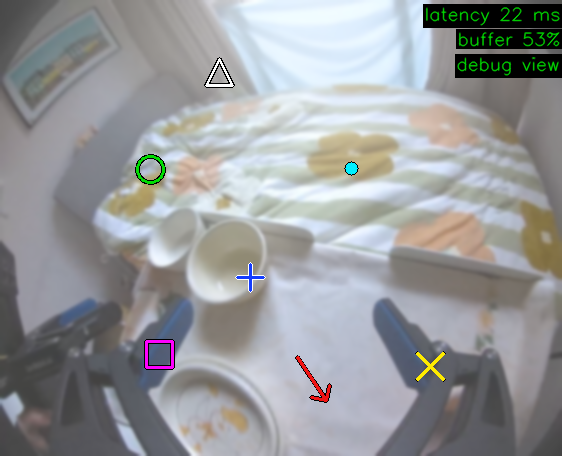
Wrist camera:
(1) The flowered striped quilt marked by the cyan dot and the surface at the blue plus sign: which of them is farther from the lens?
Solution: flowered striped quilt marked by the cyan dot
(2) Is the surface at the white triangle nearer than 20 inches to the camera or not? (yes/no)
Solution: no
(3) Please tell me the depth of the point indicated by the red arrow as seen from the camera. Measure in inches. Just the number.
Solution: 7.5
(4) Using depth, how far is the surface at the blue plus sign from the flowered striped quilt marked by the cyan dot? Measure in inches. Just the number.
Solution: 17.1
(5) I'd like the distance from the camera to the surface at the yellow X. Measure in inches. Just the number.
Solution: 2.1
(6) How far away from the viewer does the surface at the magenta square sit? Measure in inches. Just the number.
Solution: 2.7
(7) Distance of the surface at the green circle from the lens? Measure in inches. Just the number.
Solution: 31.1
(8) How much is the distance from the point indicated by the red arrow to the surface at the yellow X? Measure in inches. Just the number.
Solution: 7.5
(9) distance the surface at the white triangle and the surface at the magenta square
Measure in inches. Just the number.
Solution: 59.4
